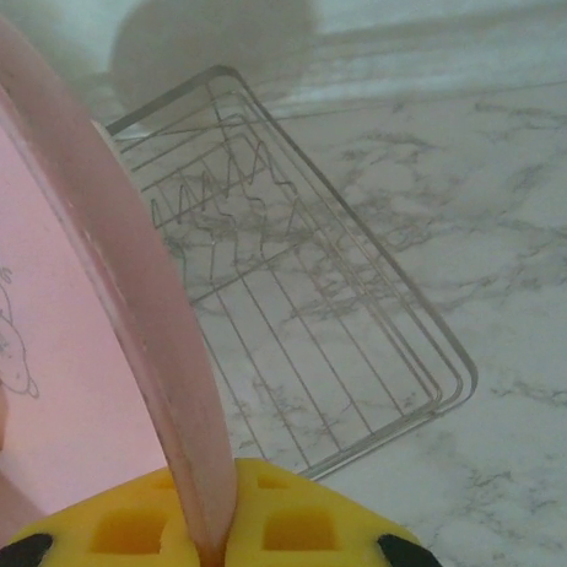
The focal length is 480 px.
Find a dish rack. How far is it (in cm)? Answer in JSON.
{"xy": [334, 358], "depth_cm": 46.1}
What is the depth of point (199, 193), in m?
0.582
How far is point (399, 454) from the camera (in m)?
0.413
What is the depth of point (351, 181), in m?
0.536
